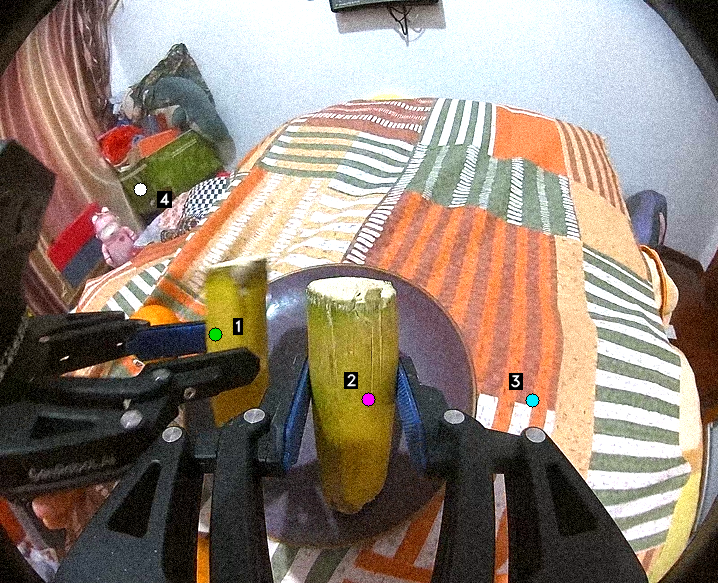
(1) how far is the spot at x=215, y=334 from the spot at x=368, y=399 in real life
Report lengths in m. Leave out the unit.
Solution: 0.079
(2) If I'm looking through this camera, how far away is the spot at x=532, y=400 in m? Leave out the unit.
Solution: 0.136
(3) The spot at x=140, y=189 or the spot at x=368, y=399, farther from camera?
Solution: spot at x=140, y=189
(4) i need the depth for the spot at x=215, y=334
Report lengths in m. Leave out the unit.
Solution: 0.122
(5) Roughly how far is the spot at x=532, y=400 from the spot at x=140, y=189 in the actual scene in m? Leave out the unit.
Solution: 1.663
